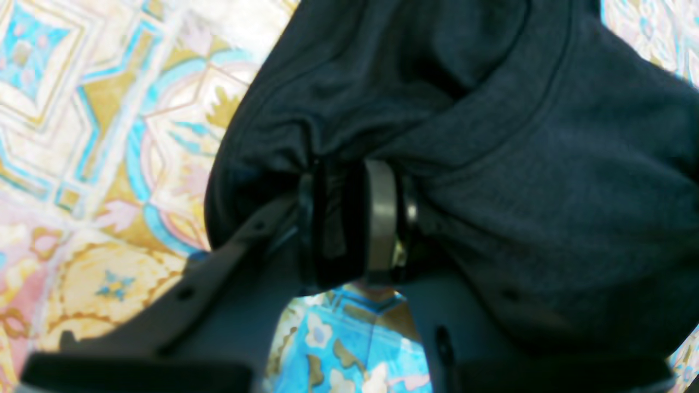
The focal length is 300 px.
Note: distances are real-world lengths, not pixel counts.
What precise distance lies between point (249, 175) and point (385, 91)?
6.4 centimetres

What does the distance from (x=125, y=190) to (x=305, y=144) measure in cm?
6.7

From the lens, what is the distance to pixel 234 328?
0.066m

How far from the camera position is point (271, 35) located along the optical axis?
0.117 meters

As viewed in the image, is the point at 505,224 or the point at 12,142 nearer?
the point at 12,142

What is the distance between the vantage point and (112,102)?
0.345 ft

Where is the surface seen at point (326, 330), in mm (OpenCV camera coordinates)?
(-13, 58, 130)

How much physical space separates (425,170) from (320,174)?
0.050 m

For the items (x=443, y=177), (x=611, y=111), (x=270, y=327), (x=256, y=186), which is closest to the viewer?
(x=270, y=327)

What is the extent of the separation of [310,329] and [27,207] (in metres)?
0.111

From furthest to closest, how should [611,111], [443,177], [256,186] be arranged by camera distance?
[611,111]
[443,177]
[256,186]

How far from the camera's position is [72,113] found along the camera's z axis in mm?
102

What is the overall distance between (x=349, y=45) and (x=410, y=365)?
0.146m

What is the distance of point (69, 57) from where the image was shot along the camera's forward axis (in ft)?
0.332

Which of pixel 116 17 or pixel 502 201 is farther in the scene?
pixel 502 201

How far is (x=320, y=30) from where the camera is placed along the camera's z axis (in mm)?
115

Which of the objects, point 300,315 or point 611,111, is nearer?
point 300,315

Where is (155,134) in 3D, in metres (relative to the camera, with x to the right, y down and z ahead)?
(-0.074, -0.024, 0.109)

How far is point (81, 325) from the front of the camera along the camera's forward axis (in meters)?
0.105

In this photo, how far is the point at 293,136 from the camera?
4.41 inches

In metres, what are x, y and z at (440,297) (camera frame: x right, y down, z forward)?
(0.022, 0.026, 0.078)

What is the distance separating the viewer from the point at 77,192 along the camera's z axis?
10.3cm
